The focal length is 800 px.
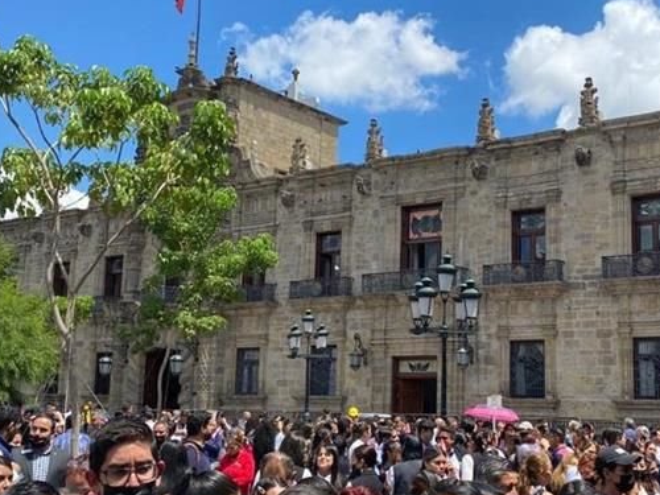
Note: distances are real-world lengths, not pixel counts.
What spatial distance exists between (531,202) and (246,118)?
12.3 metres

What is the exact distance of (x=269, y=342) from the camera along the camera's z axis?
25.8 metres

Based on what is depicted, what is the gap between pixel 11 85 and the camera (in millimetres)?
12232

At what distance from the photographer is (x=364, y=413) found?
2275 cm

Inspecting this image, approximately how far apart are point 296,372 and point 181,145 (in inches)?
513

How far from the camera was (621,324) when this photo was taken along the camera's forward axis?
767 inches

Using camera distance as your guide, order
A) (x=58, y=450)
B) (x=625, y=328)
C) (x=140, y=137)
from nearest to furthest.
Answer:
(x=58, y=450)
(x=140, y=137)
(x=625, y=328)

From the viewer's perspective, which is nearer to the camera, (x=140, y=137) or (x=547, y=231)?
(x=140, y=137)

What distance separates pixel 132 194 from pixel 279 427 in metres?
4.35

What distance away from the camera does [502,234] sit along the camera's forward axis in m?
22.0

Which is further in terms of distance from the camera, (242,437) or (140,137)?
(140,137)

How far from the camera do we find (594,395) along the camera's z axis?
19555 millimetres

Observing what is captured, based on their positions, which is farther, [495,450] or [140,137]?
[140,137]

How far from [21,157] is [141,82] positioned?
2126 millimetres

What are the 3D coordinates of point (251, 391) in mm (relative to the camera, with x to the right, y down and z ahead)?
(-2565, 4738, 26184)

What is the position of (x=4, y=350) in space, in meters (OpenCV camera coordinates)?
(-7.35, 2.36, 18.51)

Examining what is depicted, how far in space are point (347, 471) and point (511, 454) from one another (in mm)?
2717

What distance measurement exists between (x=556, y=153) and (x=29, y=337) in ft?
46.9

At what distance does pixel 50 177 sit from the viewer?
12651 millimetres

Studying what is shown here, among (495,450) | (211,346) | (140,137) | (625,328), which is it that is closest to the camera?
(495,450)

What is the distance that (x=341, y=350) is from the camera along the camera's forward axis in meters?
24.1

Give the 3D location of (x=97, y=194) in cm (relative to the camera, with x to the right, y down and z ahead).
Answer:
(-367, -82, 1299)

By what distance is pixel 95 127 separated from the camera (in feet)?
40.5
